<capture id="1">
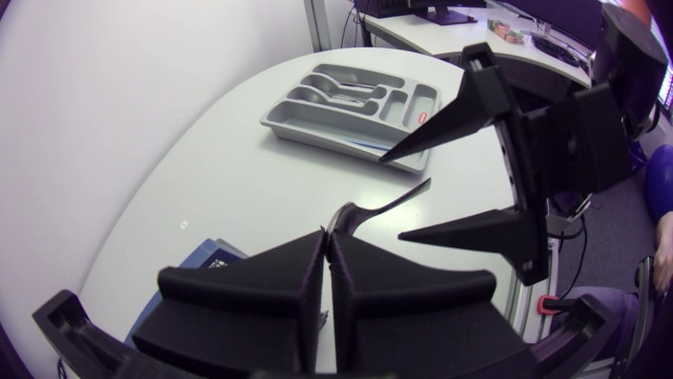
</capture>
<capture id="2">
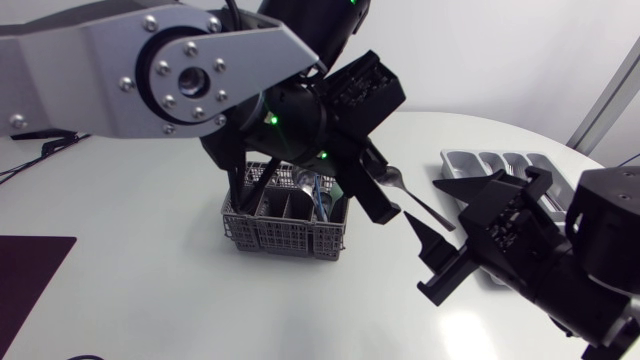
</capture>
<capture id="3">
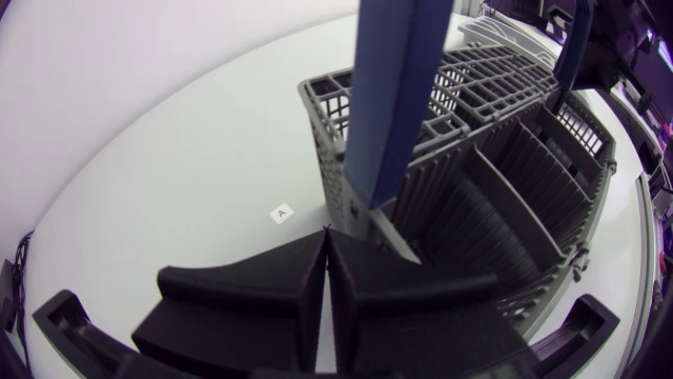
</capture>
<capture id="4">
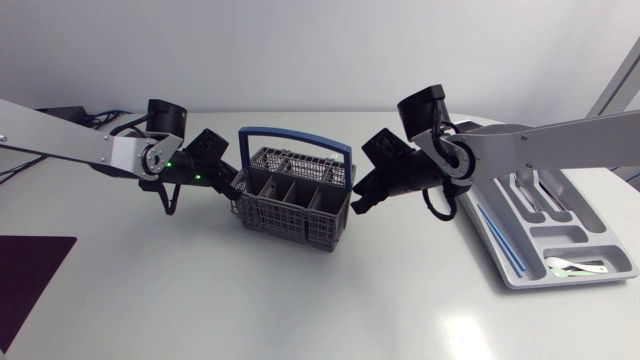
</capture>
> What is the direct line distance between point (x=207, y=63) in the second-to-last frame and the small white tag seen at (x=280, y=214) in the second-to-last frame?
Best guess: 40.3cm.
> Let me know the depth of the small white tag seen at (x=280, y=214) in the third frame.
It's about 20.8cm away.
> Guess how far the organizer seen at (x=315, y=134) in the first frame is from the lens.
Approximately 45.7cm.
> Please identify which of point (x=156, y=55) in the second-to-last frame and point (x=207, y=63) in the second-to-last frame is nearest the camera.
Going with point (x=156, y=55) in the second-to-last frame.
